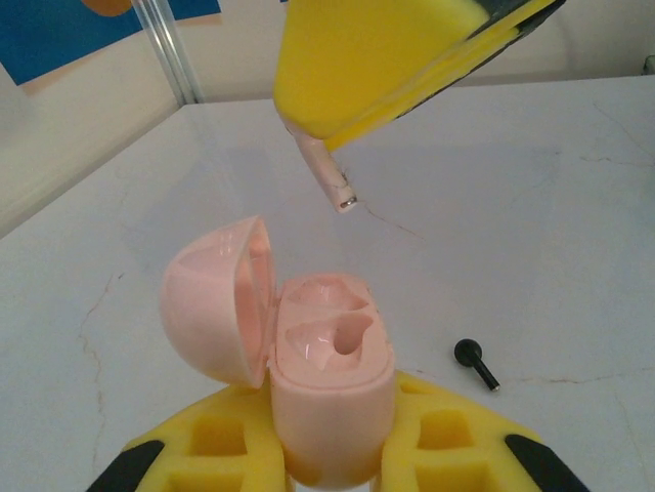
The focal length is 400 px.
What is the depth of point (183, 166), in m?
0.53
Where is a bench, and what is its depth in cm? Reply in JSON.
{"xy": [573, 226], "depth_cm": 30.6}
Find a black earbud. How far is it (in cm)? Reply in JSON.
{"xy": [476, 363], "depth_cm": 22.7}
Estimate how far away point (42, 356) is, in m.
0.31
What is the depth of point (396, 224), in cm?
35.0
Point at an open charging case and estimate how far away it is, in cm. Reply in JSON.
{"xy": [330, 384], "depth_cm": 5.8}
